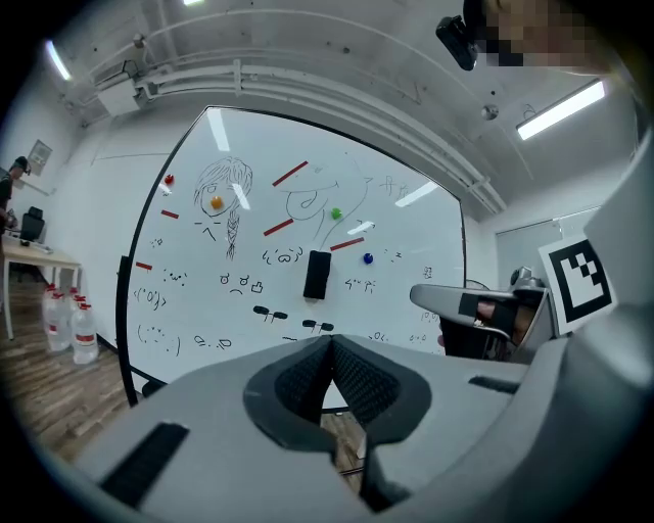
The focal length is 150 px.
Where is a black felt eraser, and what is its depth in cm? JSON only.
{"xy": [319, 260], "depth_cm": 35.6}
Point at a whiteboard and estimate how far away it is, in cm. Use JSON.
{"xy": [217, 278], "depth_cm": 31.1}
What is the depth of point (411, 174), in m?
0.54
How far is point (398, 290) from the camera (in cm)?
44.5
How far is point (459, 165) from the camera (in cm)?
134.1
